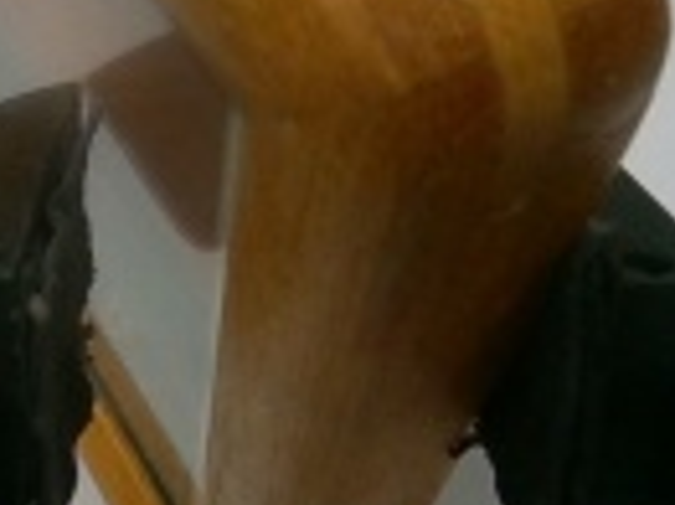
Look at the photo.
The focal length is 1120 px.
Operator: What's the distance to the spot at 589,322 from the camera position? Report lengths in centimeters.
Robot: 7.9 cm.
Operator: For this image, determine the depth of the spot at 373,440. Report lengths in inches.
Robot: 3.2 in.
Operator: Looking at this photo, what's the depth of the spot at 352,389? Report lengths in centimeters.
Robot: 7.4 cm.
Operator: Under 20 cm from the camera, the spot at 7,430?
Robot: Yes.
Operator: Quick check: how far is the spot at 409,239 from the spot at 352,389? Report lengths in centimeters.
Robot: 1.5 cm.
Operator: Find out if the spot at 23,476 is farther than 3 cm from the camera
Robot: Yes.
